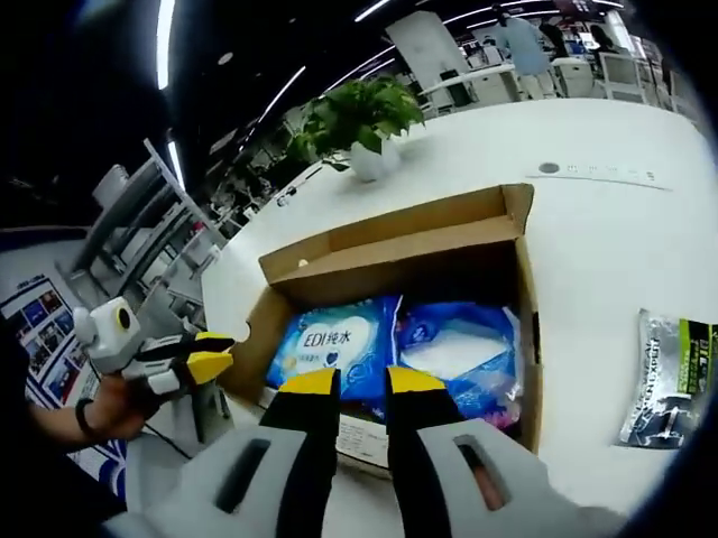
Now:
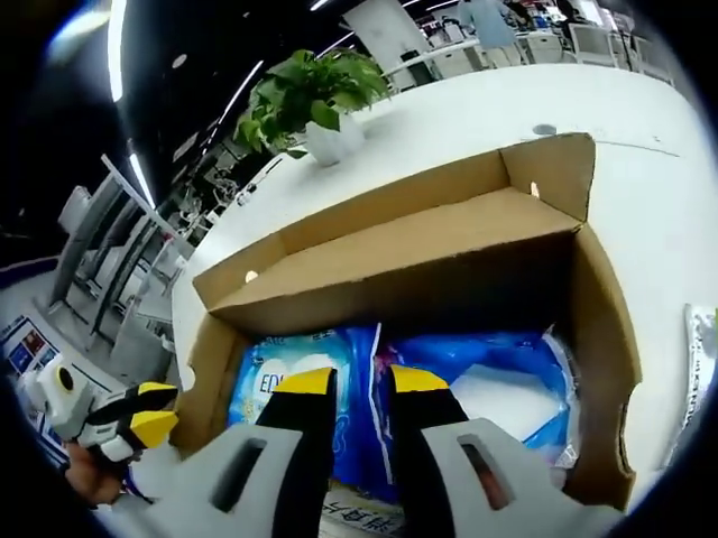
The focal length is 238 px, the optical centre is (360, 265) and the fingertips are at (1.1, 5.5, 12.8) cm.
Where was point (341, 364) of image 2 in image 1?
[372, 321]
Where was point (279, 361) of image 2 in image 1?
[322, 324]
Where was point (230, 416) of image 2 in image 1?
[271, 368]
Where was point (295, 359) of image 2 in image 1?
[337, 321]
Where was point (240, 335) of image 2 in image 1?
[290, 305]
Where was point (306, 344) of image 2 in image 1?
[347, 310]
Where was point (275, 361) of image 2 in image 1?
[318, 325]
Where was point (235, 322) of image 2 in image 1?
[289, 293]
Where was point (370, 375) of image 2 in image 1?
[392, 327]
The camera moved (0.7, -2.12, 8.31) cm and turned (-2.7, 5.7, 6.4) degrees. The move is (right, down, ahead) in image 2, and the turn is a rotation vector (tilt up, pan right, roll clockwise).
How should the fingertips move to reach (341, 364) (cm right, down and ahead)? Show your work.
Match in image 1: (372, 321)
Lens distortion: too large to triangulate
Depth ≈ 14.1 cm
Right of the camera ≈ -1.2 cm
Down from the camera ≈ 6.3 cm
From the fingertips = (right, down, depth) - fingertips = (-1.2, 6.3, 14.1) - (1.1, 5.5, 12.8) = (-2.3, 0.8, 1.3) cm
Between the fingers? maybe
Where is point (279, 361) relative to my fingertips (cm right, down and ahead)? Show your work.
Match in image 1: (322, 324)
Lens distortion: too large to triangulate
Depth ≈ 18.3 cm
Right of the camera ≈ -6.9 cm
Down from the camera ≈ 8.2 cm
From the fingertips = (right, down, depth) - fingertips = (-6.9, 8.2, 18.3) - (1.1, 5.5, 12.8) = (-8.0, 2.7, 5.5) cm
Between the fingers? no
